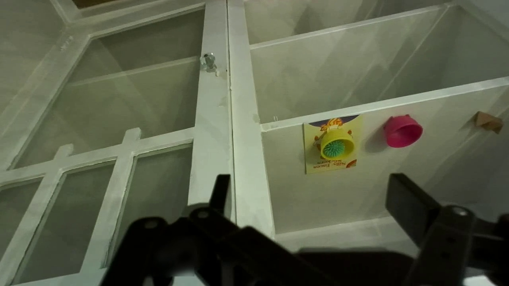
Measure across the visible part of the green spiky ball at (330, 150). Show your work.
Actual size ≈ 3.9 cm
Opposite edges: (323, 154), (344, 144)
Apparent size = √((344 − 323)² + (154 − 144)²) = 23 px
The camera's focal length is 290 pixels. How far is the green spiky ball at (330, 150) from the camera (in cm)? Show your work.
Distance from the camera = focal length × actual size / apparent size = 290 × 3.9 / 23 = 49.2 cm
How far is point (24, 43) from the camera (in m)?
0.764
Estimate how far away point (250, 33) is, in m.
0.965
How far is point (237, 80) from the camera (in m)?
0.570
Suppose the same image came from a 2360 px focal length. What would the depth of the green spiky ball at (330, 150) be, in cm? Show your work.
Distance from the camera = focal length × actual size / apparent size = 2360 × 3.9 / 23 = 400.2 cm
